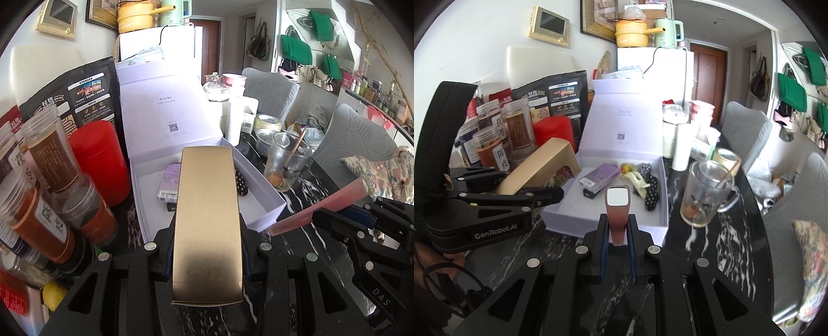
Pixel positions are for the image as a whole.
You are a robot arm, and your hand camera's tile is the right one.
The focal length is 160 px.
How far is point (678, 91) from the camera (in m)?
0.870
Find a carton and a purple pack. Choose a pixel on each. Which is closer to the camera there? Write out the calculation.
Carton: at (538, 165), depth: about 14.4 cm
Purple pack: at (599, 176), depth: about 35.4 cm
Comparison: 14.4 < 35.4
Closer to the camera: carton
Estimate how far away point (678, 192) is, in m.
0.360
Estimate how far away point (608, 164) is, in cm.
38.8
